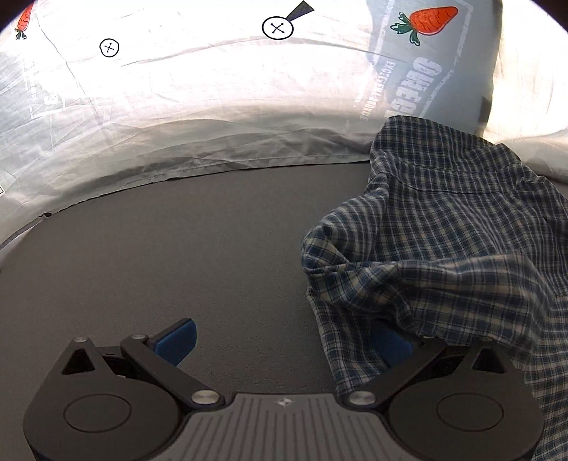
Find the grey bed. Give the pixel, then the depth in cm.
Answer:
[213, 255], 20.8 cm

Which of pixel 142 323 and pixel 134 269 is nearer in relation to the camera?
pixel 142 323

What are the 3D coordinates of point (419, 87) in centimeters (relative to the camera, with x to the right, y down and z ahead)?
(13.3, -16.5, 19.6)

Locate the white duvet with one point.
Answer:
(178,106)

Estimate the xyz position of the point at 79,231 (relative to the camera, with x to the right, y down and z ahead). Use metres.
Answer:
(-0.272, -0.032, 0.277)

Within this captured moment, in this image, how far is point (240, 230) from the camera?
22.2 cm

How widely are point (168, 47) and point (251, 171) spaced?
16.9 centimetres

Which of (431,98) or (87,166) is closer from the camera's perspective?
(431,98)

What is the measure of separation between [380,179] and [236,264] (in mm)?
129

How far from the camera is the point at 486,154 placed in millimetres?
198

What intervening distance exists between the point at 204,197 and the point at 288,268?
0.131m

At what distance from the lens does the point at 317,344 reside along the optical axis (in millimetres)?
151

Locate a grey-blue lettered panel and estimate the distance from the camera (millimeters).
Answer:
(426, 82), 188 millimeters

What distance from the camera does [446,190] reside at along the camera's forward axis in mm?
202

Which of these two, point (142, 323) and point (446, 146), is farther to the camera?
point (446, 146)

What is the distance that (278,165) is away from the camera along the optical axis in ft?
0.892

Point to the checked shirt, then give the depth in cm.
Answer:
[444,231], 17.9 cm

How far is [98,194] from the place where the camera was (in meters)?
0.322

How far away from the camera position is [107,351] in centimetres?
7.8

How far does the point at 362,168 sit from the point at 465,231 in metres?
0.126

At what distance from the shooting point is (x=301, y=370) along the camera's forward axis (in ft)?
0.465
